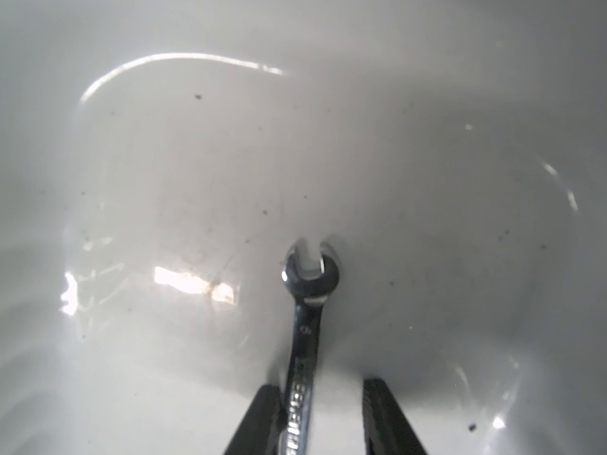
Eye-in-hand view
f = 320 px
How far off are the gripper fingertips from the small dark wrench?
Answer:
3cm
